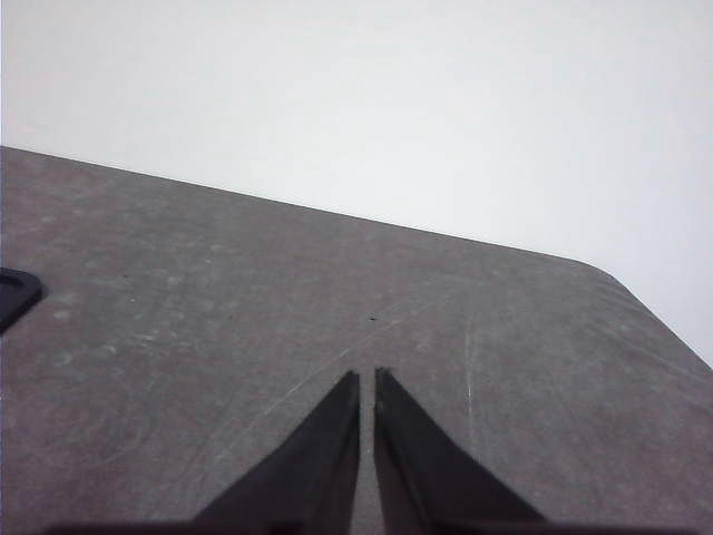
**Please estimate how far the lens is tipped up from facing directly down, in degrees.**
66°

